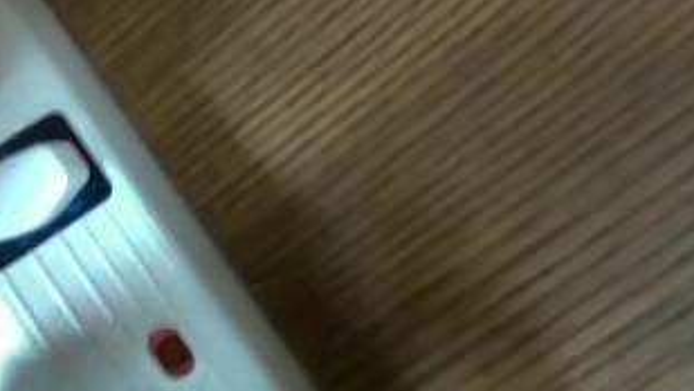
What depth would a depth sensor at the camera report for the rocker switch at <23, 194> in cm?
about 10.4cm

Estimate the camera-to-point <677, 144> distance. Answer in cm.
about 11.4cm

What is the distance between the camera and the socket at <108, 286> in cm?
about 10.4cm

